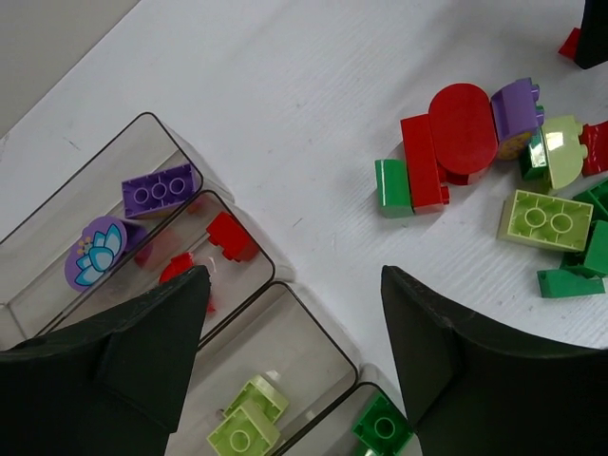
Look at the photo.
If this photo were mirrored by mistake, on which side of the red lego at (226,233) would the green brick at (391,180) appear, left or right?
Left.
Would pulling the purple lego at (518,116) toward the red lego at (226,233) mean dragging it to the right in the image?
No.
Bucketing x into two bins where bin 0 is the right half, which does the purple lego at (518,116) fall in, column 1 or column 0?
Column 0.
